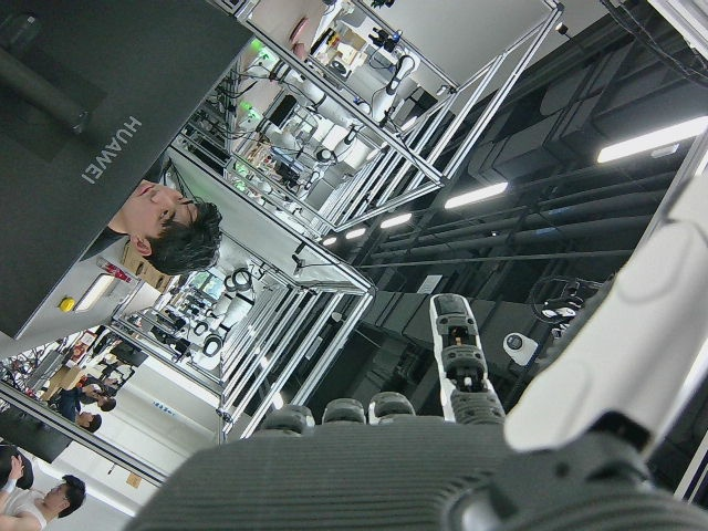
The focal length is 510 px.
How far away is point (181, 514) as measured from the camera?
0.09m

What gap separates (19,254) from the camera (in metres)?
0.64

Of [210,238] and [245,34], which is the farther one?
[210,238]

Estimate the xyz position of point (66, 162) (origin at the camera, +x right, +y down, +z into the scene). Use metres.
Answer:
(-0.377, -0.140, 0.670)

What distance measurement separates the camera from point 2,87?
671 mm

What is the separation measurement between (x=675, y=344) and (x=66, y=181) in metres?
0.73

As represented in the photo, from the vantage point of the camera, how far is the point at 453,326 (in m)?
0.22

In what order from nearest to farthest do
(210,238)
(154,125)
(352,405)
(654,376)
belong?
1. (654,376)
2. (352,405)
3. (154,125)
4. (210,238)

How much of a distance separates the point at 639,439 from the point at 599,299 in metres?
0.03

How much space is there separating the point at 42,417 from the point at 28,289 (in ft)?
5.47

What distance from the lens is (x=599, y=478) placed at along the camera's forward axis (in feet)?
0.24

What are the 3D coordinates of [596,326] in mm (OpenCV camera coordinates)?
(41, 10, 87)

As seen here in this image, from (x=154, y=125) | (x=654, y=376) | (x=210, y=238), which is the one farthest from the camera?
(x=210, y=238)

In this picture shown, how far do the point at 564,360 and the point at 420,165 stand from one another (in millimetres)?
2392

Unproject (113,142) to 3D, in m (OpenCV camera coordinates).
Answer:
(-0.323, -0.170, 0.685)

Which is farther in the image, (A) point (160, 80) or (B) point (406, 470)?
(A) point (160, 80)

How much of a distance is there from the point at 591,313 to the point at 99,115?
741 mm

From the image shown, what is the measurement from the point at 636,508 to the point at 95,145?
2.448 feet

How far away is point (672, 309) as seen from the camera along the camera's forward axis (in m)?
0.08

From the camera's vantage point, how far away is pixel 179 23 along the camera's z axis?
732 mm

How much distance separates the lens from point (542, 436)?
0.270 ft

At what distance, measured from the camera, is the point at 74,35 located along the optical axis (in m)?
0.70

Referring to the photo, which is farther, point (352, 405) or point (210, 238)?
point (210, 238)
